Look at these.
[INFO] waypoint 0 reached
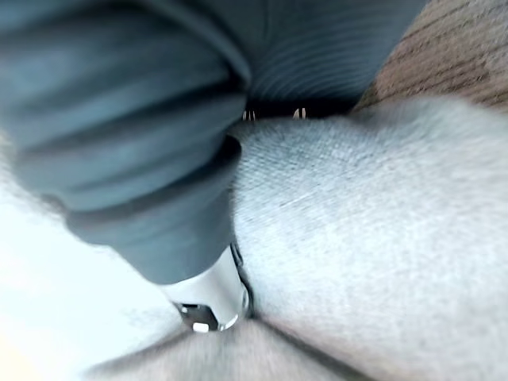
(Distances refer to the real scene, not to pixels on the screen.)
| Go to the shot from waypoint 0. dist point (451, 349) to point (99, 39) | 5.5 in. |
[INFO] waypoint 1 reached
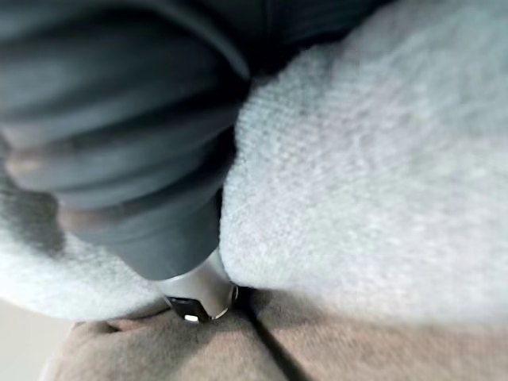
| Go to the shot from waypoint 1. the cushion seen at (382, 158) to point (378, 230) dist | 0.5 in. |
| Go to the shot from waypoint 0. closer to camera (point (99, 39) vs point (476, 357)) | Point (99, 39). |
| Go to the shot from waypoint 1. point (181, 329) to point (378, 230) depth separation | 1.6 in. |
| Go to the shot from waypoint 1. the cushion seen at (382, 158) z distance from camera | 1.5 in. |
